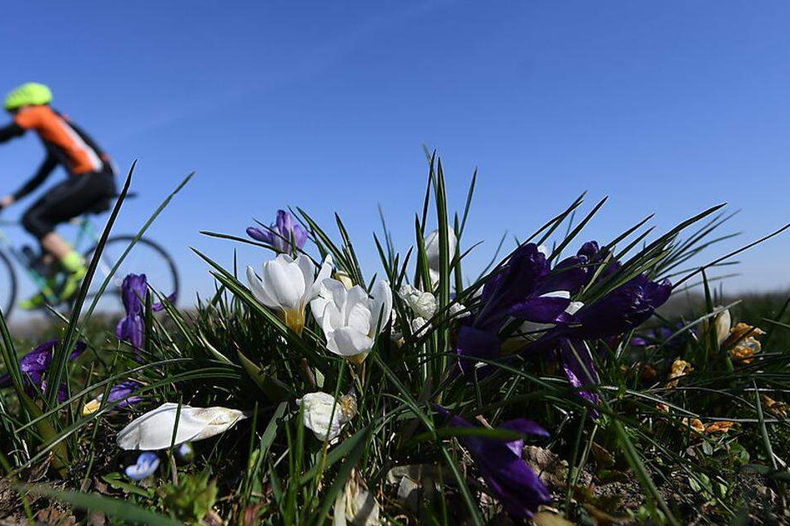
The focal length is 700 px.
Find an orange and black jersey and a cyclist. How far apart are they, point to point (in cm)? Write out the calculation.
Orange and black jersey: at (55, 144), depth ≈ 405.1 cm
Cyclist: at (61, 194), depth ≈ 400.4 cm
Offset in the image plane ≈ 30.0 cm
Depth offset = 405.1 - 400.4 = 4.7 cm
Straight-line distance = sqrt(offset in the image plane^2 + depth offset^2) = sqrt(30.0^2 + 4.7^2) = 30.4 cm
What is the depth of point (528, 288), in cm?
112.4
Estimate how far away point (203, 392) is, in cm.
123.1
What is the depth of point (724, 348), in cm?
131.5
